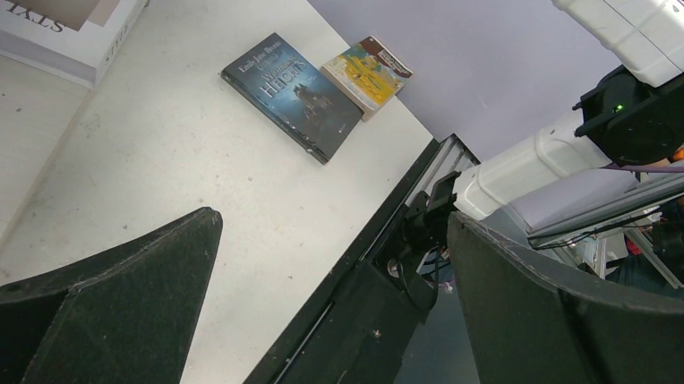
Tell me whether the jaws would still fall short of the white book once pushed 50 cm along their axis. Return a boolean.
False
I need to center on the white book. Shift left or right?
left
